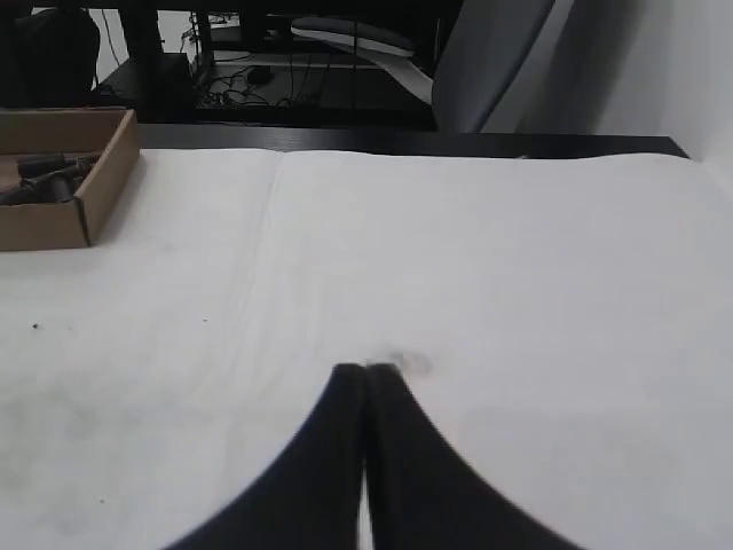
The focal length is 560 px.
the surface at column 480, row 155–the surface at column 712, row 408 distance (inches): 11.9
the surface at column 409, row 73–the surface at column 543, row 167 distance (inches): 29.8
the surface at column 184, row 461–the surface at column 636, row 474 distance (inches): 8.3
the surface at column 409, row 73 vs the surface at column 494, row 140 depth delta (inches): 25.4
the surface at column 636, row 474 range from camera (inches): 10.5
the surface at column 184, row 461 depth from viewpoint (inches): 10.5
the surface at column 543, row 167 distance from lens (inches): 20.2
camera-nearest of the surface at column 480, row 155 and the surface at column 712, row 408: surface at column 712, row 408
